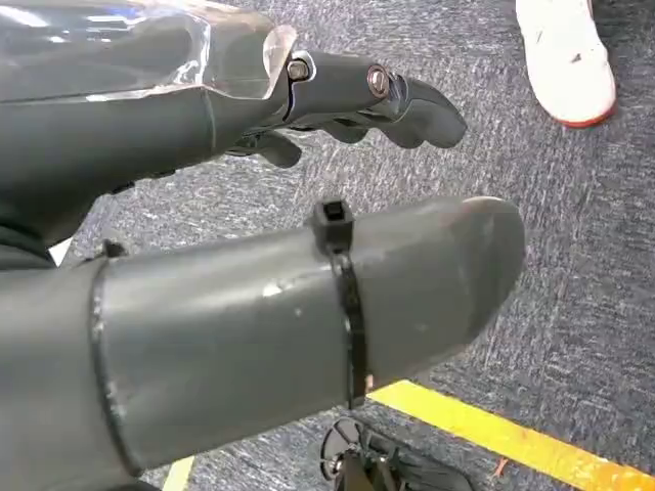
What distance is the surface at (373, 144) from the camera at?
75.0 cm

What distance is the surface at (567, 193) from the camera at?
58.0 cm

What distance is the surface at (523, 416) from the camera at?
53.5 cm

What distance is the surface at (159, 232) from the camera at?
93.7 cm

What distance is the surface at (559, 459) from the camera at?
50.5 cm

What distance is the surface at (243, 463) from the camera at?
71.0 cm

